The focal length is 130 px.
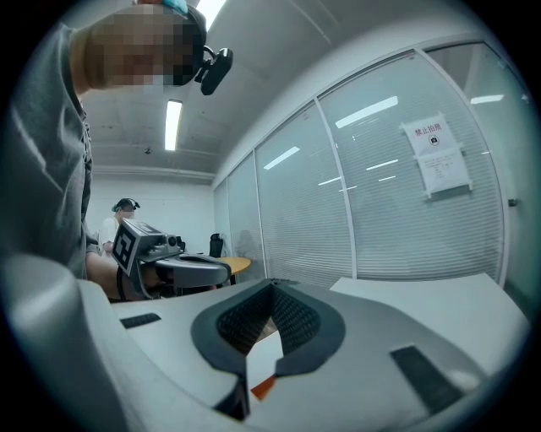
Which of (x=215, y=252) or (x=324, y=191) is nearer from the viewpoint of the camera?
(x=324, y=191)

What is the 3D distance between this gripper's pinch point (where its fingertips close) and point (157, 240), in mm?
204

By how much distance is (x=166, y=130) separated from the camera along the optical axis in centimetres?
148.6

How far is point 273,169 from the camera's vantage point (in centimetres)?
149.4

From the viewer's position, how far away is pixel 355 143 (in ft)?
2.552

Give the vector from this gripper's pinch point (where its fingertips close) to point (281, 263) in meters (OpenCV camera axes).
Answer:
(0.125, 0.509, 1.312)

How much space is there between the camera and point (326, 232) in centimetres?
100.0

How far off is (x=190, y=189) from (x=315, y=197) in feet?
11.483

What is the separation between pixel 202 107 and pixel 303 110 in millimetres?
2220

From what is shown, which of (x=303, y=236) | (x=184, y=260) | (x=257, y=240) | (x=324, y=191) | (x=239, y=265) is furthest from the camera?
(x=257, y=240)

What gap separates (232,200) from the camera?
2.409m

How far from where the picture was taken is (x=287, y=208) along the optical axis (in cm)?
132.9

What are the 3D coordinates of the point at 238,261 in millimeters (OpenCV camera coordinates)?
(-476, 700, 1809)

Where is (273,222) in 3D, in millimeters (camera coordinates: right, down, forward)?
(31, 87, 1511)

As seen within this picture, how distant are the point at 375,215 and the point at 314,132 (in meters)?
0.882

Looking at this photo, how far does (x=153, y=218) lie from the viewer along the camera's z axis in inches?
103.60

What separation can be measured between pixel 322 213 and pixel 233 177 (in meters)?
1.923

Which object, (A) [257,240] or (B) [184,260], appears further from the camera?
(A) [257,240]

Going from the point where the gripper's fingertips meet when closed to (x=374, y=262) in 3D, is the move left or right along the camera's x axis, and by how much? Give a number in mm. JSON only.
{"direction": "right", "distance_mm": 712}

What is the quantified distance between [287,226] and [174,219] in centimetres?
315.6

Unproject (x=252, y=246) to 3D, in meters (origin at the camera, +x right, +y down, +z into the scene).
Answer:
(-0.279, 0.481, 1.889)

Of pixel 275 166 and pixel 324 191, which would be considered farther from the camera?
pixel 275 166

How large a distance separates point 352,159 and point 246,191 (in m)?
1.538

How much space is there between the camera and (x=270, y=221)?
154.1cm

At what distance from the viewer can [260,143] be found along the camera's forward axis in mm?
1659

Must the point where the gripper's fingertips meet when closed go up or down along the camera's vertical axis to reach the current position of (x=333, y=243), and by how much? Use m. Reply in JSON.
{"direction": "down", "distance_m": 0.175}

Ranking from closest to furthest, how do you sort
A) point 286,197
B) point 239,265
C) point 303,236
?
point 303,236 < point 286,197 < point 239,265
